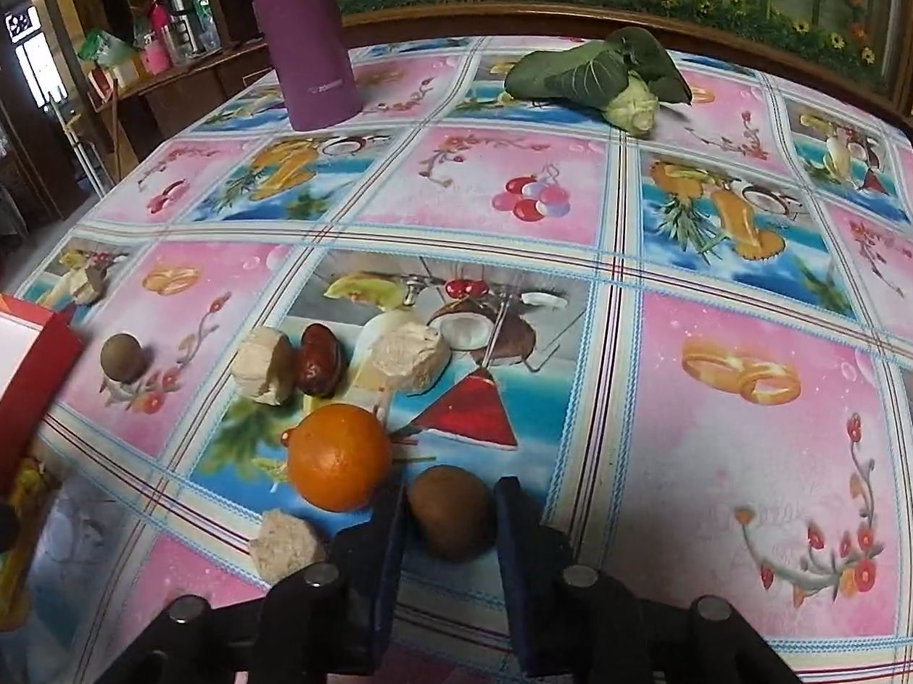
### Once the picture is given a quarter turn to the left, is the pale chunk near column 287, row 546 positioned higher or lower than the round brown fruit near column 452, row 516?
Lower.

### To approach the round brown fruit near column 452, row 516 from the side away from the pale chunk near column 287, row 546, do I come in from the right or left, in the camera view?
Right.

